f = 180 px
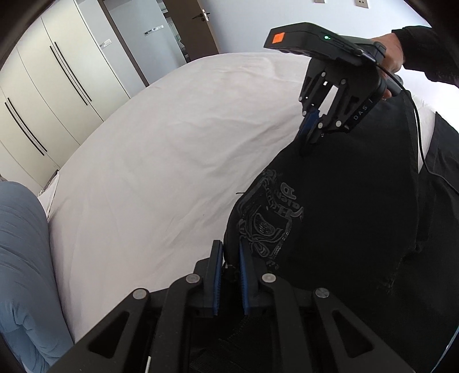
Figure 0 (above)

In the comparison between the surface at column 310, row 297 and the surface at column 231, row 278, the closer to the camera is the surface at column 310, row 297.
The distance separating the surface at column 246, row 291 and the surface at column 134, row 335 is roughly two inches.
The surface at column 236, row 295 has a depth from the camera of four inches.
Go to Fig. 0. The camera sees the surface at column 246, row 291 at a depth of three inches.
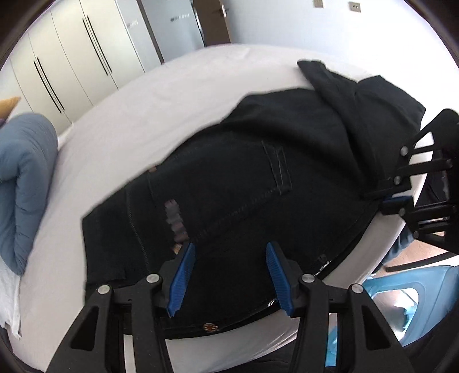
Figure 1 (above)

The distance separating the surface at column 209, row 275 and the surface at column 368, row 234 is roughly six inches.
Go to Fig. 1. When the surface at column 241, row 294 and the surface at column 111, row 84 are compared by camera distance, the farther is the surface at column 111, row 84.
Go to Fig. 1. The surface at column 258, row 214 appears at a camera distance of six inches.
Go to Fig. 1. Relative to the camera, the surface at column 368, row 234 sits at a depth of five inches.
